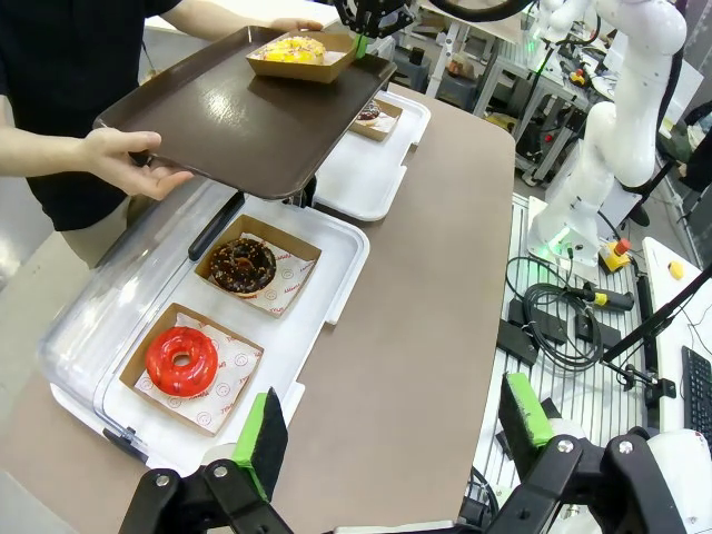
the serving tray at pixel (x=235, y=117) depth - 47.4 cm
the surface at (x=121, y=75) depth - 52.3 cm
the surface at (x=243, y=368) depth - 49.2 cm
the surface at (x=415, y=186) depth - 78.5 cm
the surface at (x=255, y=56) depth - 51.5 cm
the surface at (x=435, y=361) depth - 57.0 cm
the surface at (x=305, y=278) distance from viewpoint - 58.8 cm
